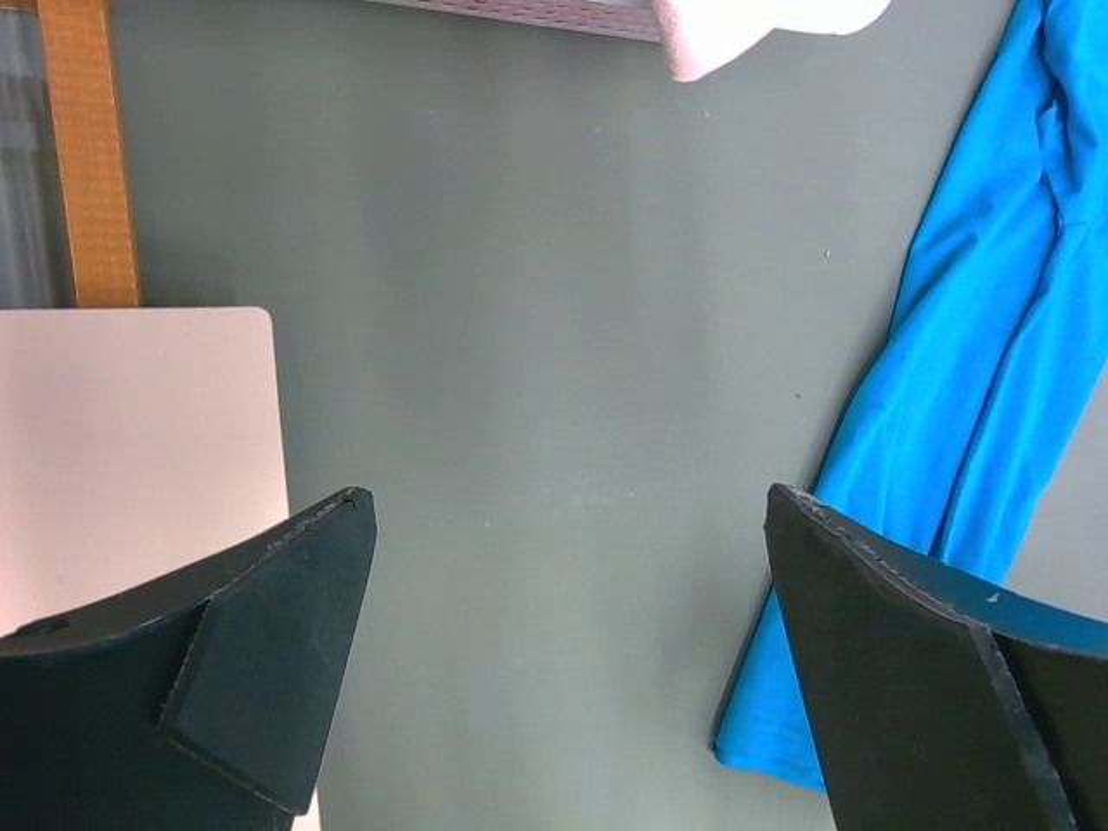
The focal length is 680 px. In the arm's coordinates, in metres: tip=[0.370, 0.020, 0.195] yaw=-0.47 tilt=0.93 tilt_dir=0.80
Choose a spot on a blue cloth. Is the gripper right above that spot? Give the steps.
Blue cloth: pixel (959, 423)
Spot straight below the gripper: (431, 459)
Error right in the image ≈ 0.335 m
Error up in the image ≈ 0.014 m
Image right, in the arm's axes = (cos(yaw), sin(yaw)) = (cos(-0.47), sin(-0.47)) = (0.892, -0.453)
Image up, in the arm's axes = (-sin(yaw), cos(yaw)) = (0.453, 0.892)
Move = error right × image right + error up × image up = 0.335 × (0.892, -0.453) + 0.014 × (0.453, 0.892) = (0.305, -0.139) m
New position = tip + move = (0.370, 0.020) + (0.305, -0.139) = (0.675, -0.119) m
Distance to move = √(0.305² + (-0.139)²) = 0.335 m
Lined up (within 0.02 m)? 0.335 ≥ 0.02, so no
